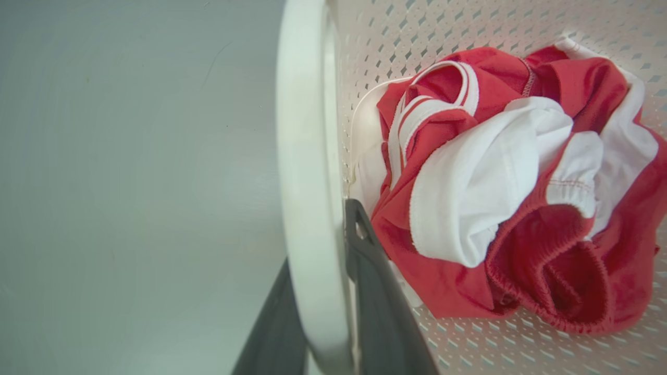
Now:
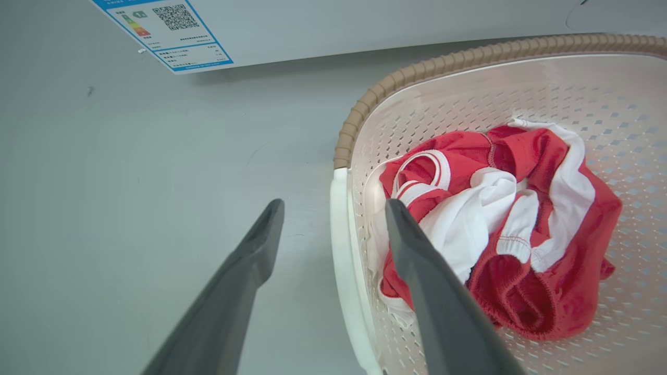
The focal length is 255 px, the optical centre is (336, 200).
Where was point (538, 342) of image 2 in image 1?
[569, 334]
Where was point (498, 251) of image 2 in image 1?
[549, 199]
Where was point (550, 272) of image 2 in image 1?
[593, 244]
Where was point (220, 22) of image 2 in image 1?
out of view
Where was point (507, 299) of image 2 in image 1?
[542, 273]
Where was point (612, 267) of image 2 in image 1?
[657, 249]
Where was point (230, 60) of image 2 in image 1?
out of view
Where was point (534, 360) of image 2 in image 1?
[570, 358]
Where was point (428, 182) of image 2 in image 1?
[449, 101]
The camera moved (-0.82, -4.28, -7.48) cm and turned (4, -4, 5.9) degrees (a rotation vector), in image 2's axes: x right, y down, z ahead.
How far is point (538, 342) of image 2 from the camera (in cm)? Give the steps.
In image 1: (569, 334)
Lens distortion: too large to triangulate
Estimated depth ≈ 20.1 cm
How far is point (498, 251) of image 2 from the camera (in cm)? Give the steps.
In image 1: (549, 199)
Lens distortion: small
Corrected for the turn = (549, 199) rotated by (-4, 4, -5.9) degrees = (581, 193)
Shift in x = 581 - 498 = 83 px
Pixels from centre = 581 - 336 = 245 px
Depth = (focal length * move right - pixels from centre * move ahead) / shift = (255 * (-0.82) - 245 * (-7.48)) / 83 = (-209.1 - (-1832.6)) / 83 = 1623.5 / 83 = 19.6 cm
